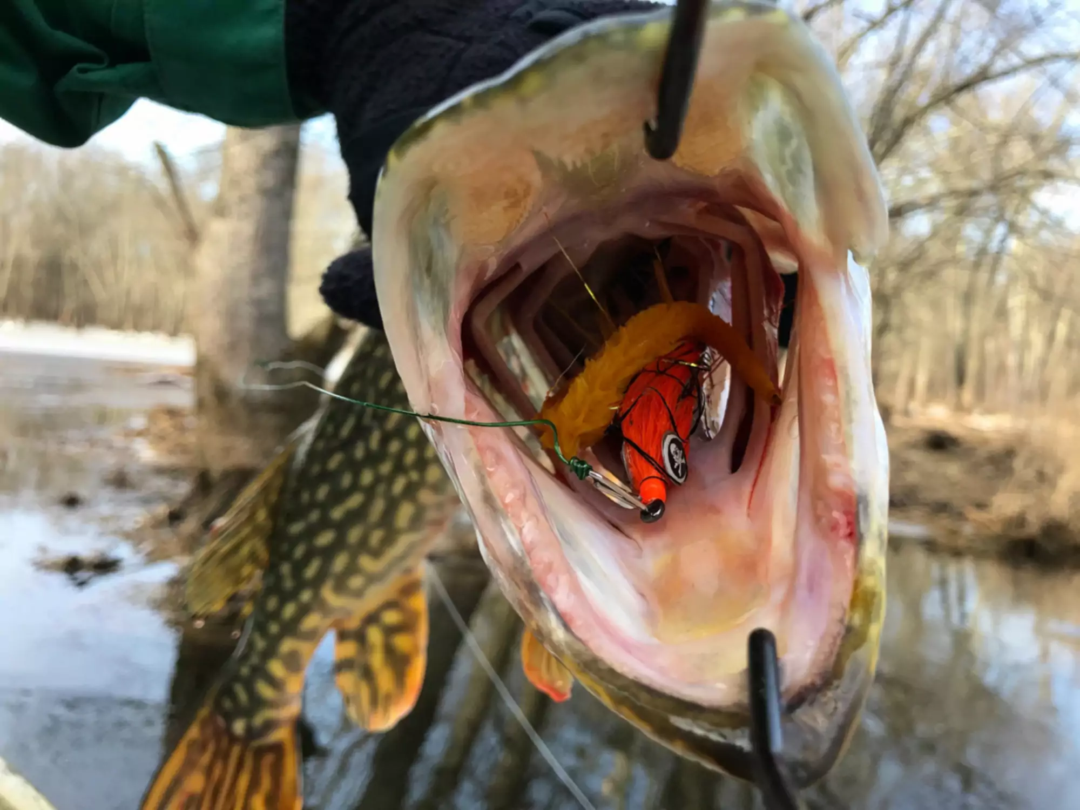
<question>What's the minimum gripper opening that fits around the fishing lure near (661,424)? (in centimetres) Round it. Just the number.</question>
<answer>2</answer>
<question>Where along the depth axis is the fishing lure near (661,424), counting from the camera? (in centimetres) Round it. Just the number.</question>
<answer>20</answer>
